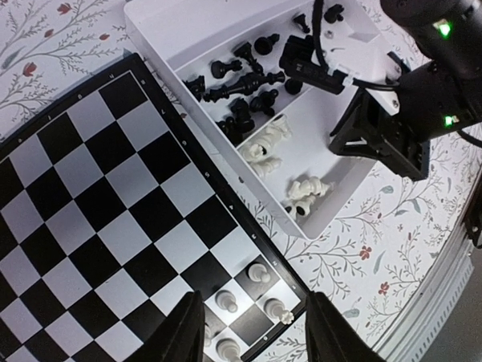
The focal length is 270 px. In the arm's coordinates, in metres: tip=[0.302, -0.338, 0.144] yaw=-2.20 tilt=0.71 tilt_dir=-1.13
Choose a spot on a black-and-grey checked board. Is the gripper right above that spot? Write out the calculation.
Black-and-grey checked board: at (122, 221)
Going straight down, the gripper lands at: (197, 255)
Gap right in the image ≈ -0.060 m
Gap up in the image ≈ 0.026 m
Image right, in the arm's axes = (cos(yaw), sin(yaw)) = (cos(-2.20), sin(-2.20)) = (-0.589, -0.808)
Image up, in the arm's axes = (-sin(yaw), cos(yaw)) = (0.808, -0.589)
Move = gap right × image right + gap up × image up = -0.060 × (-0.589, -0.808) + 0.026 × (0.808, -0.589) = (0.056, 0.033) m
Target = tip + move = (0.302, -0.338) + (0.056, 0.033) = (0.358, -0.305) m
Length of the move = √(0.056² + 0.033²) = 0.065 m
Lined up (within 0.02 m)? 0.065 ≥ 0.02, so no
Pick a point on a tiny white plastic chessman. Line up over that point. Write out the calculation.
Tiny white plastic chessman: at (275, 307)
Going straight down, the gripper lands at: (197, 255)
Gap right in the image ≈ 0.064 m
Gap up in the image ≈ -0.050 m
Image right, in the arm's axes = (cos(yaw), sin(yaw)) = (cos(-2.20), sin(-2.20)) = (-0.589, -0.808)
Image up, in the arm's axes = (-sin(yaw), cos(yaw)) = (0.808, -0.589)
Move = gap right × image right + gap up × image up = 0.064 × (-0.589, -0.808) + (-0.050) × (0.808, -0.589) = (-0.078, -0.022) m
Target = tip + move = (0.302, -0.338) + (-0.078, -0.022) = (0.224, -0.360) m
Length of the move = √((-0.078)² + (-0.022)²) = 0.081 m
Lined up before the move (within 0.02 m)? 0.081 ≥ 0.02, so no
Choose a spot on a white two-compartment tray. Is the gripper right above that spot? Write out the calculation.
White two-compartment tray: at (186, 25)
Going straight down, the gripper lands at: (197, 255)
Gap right in the image ≈ -0.020 m
Gap up in the image ≈ 0.214 m
Image right, in the arm's axes = (cos(yaw), sin(yaw)) = (cos(-2.20), sin(-2.20)) = (-0.589, -0.808)
Image up, in the arm's axes = (-sin(yaw), cos(yaw)) = (0.808, -0.589)
Move = gap right × image right + gap up × image up = -0.020 × (-0.589, -0.808) + 0.214 × (0.808, -0.589) = (0.185, -0.110) m
Target = tip + move = (0.302, -0.338) + (0.185, -0.110) = (0.487, -0.448) m
Length of the move = √(0.185² + (-0.110)²) = 0.215 m
Lined up (within 0.02 m)? 0.215 ≥ 0.02, so no
